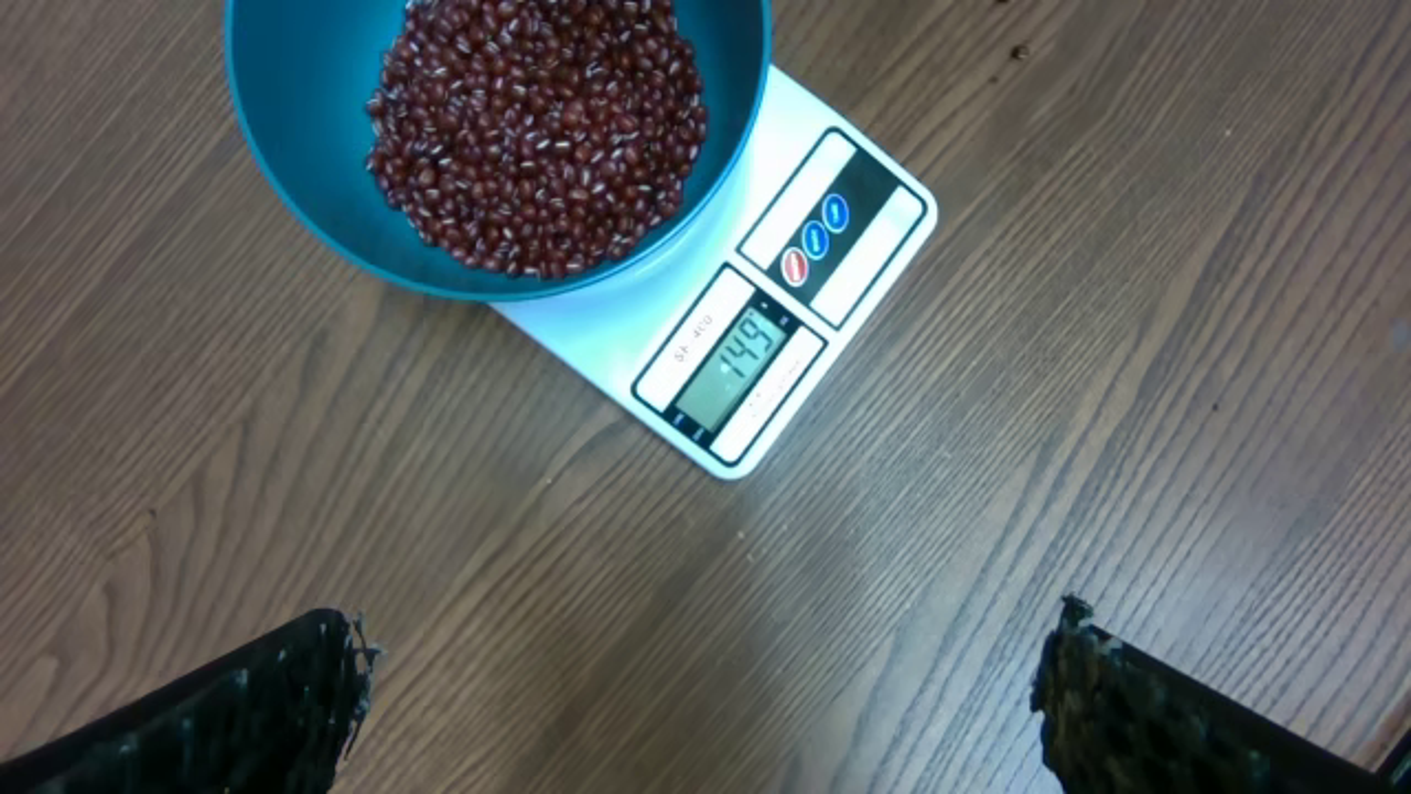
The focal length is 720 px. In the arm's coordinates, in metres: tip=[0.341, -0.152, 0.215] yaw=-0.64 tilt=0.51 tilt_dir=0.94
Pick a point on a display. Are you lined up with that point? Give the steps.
Display: pixel (752, 342)
Where the gripper would land: (708, 502)
Offset right in the picture ≈ 0.017 m
Offset up in the picture ≈ 0.069 m
Picture right, in the arm's axes = (cos(yaw), sin(yaw)) = (cos(-0.64), sin(-0.64)) = (0.802, -0.597)
Picture up, in the arm's axes = (-sin(yaw), cos(yaw)) = (0.597, 0.802)
Move = offset right · picture right + offset up · picture up = 0.017 · (0.802, -0.597) + 0.069 · (0.597, 0.802) = (0.055, 0.045) m
Goal = tip + move = (0.341, -0.152) + (0.055, 0.045) = (0.396, -0.107) m
Length of the move = √(0.055² + 0.045²) = 0.071 m
Lined up (within 0.02 m)? 0.071 ≥ 0.02, so no
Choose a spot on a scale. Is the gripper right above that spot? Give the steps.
Scale: pixel (708, 338)
Where the gripper would land: (708, 502)
Offset right in the picture ≈ -0.001 m
Offset up in the picture ≈ 0.070 m
Picture right, in the arm's axes = (cos(yaw), sin(yaw)) = (cos(-0.64), sin(-0.64)) = (0.802, -0.597)
Picture up, in the arm's axes = (-sin(yaw), cos(yaw)) = (0.597, 0.802)
Move = offset right · picture right + offset up · picture up = -0.001 · (0.802, -0.597) + 0.070 · (0.597, 0.802) = (0.041, 0.057) m
Goal = tip + move = (0.341, -0.152) + (0.041, 0.057) = (0.382, -0.095) m
Length of the move = √(0.041² + 0.057²) = 0.070 m
Lined up (within 0.02 m)? 0.070 ≥ 0.02, so no
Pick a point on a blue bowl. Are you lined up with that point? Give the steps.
Blue bowl: pixel (305, 45)
Where the gripper would land: (708, 502)
Offset right in the picture ≈ -0.141 m
Offset up in the picture ≈ 0.163 m
Picture right, in the arm's axes = (cos(yaw), sin(yaw)) = (cos(-0.64), sin(-0.64)) = (0.802, -0.597)
Picture up, in the arm's axes = (-sin(yaw), cos(yaw)) = (0.597, 0.802)
Move = offset right · picture right + offset up · picture up = -0.141 · (0.802, -0.597) + 0.163 · (0.597, 0.802) = (-0.016, 0.215) m
Goal = tip + move = (0.341, -0.152) + (-0.016, 0.215) = (0.325, 0.063) m
Length of the move = √((-0.016)² + 0.215²) = 0.216 m
Lined up (within 0.02 m)? 0.216 ≥ 0.02, so no
